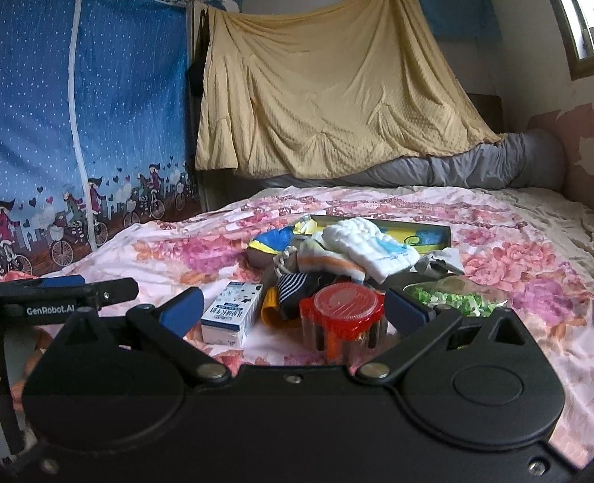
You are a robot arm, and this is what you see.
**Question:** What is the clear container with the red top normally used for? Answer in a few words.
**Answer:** Storing small items or food

**Question:** Distance to the point at (x=264, y=136) exceeds distance to the spot near (x=292, y=285) by how much in millimeters? Number only.
**Answer:** 1061

**Question:** Checking: how far is the spot near (x=367, y=241) from my camera right now in millimeters? Number only.
**Answer:** 388

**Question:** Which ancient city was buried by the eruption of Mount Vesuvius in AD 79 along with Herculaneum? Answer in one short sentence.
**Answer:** The city of Pompeii was buried by the eruption.

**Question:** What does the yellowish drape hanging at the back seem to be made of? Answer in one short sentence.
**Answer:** It seems to be made of fabric.

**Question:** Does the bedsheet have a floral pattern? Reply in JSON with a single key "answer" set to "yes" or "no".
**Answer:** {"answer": "yes"}

**Question:** Give the depth of the small white-and-blue carton near (x=231, y=314) relative to the camera. (in millimeters) Number only.
**Answer:** 336

